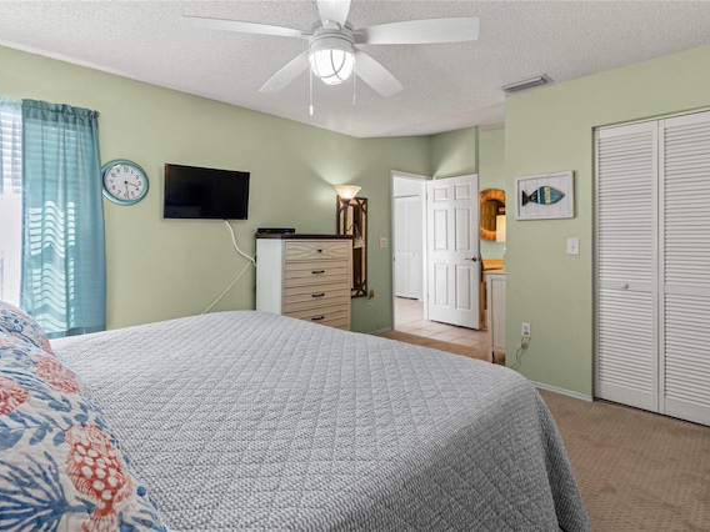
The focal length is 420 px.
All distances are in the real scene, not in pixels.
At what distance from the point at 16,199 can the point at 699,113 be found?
4337mm

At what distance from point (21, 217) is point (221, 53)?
165cm

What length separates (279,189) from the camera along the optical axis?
4.15 meters

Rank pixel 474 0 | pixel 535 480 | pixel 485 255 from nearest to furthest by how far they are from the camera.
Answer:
pixel 535 480 < pixel 474 0 < pixel 485 255

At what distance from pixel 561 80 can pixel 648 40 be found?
654 millimetres

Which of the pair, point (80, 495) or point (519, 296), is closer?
point (80, 495)

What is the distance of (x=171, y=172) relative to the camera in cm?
333

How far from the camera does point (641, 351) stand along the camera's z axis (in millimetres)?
2919

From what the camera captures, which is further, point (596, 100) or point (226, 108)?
point (226, 108)

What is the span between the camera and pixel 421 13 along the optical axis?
2.21 m

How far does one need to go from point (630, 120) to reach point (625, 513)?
2.41 m

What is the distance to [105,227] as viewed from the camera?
3034mm

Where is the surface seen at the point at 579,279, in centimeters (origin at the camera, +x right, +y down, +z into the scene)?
(166, 10, 315)

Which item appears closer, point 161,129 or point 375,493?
point 375,493

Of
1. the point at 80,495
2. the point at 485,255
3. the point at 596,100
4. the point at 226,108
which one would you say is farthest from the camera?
the point at 485,255

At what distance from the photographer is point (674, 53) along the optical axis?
268 cm

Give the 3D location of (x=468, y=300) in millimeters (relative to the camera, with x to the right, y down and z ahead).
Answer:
(1462, 445, 5483)

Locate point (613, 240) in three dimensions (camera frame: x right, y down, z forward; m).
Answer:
(1.83, -0.18, 3.02)

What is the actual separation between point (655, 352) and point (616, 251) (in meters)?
0.72

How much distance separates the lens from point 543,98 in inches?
129

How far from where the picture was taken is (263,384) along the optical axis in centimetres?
133

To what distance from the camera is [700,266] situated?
8.70 ft

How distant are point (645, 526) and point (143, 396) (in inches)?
80.1
